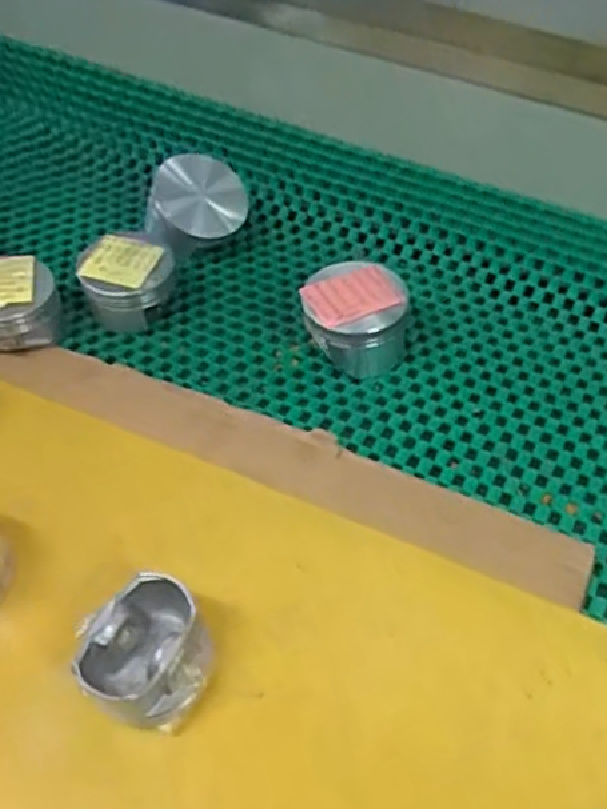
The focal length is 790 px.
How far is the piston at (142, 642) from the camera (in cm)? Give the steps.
Edges: (146, 572), (147, 729)
Physical size ≈ 8.8 cm
Apparent size = sqrt((147 - 146)^2 + (729 - 572)^2) = 157 px
Depth = focal length * physical size / apparent size = 790 * 8.8 / 157 = 44.3 cm
